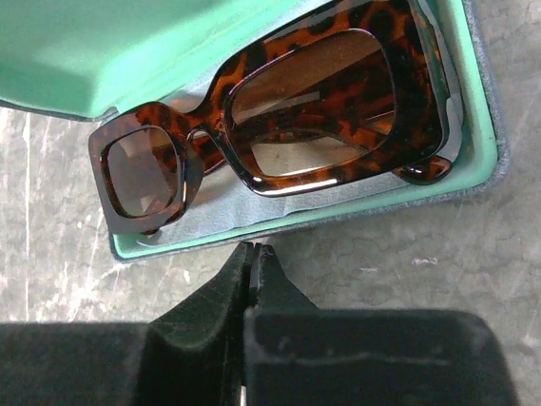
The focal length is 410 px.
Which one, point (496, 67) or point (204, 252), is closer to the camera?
point (496, 67)

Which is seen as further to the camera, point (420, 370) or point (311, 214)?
point (311, 214)

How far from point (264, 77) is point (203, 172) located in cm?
4.4

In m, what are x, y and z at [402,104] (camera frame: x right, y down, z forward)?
(0.032, -0.024, 0.100)

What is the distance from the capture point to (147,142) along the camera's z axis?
14.9 centimetres

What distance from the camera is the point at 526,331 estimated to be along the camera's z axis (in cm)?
10.4

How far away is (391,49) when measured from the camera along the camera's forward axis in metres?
0.098

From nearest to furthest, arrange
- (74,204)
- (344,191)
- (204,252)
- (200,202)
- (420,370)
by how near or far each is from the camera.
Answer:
1. (420,370)
2. (344,191)
3. (200,202)
4. (204,252)
5. (74,204)

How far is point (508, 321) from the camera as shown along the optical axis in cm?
10.7

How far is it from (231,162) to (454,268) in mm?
71

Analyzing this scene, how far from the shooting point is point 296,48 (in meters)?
0.109

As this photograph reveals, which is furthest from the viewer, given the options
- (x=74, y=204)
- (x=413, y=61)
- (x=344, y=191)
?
(x=74, y=204)

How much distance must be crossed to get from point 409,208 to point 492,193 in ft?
0.074

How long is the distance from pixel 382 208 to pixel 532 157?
0.129 ft

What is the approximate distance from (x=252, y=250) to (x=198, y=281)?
0.189ft

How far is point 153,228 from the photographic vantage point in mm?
169

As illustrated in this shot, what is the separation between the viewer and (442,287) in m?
0.117

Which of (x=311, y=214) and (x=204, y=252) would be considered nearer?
(x=311, y=214)

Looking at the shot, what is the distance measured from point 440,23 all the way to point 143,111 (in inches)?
3.91

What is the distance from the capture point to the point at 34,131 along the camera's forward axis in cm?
27.1

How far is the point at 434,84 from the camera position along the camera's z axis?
9.6 cm

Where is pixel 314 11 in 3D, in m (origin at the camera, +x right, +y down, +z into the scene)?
(0.011, -0.049, 0.105)

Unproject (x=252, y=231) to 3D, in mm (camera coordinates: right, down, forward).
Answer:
(-6, 10, 139)
